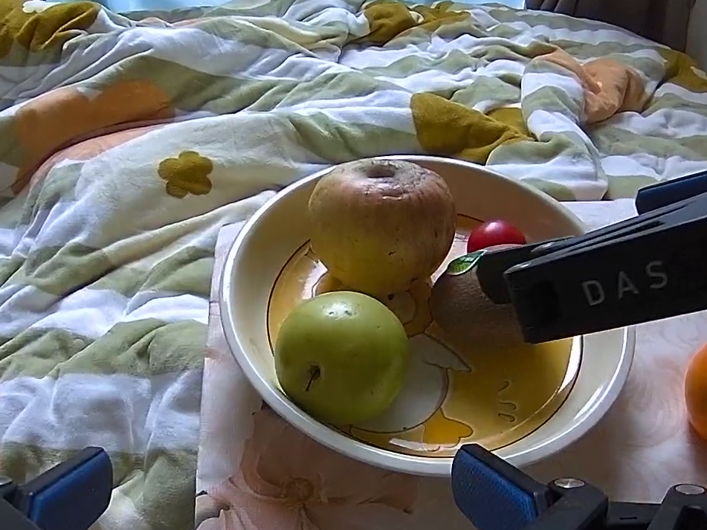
[request] Looking at the picture, what's the actual width of the green apple at (340, 351)?
[reply] 2.0 inches.
[request] Does the large yellowish apple at (382, 217) surpass 2 inches in width? (Y/N)
[reply] Y.
[request] Camera-to-small red cherry tomato at (505, 231) range?
[reply] 10.5 inches.
[request] The green apple at (340, 351) vs the large yellowish apple at (382, 217), which is nearer the lens?
[reply] The green apple.
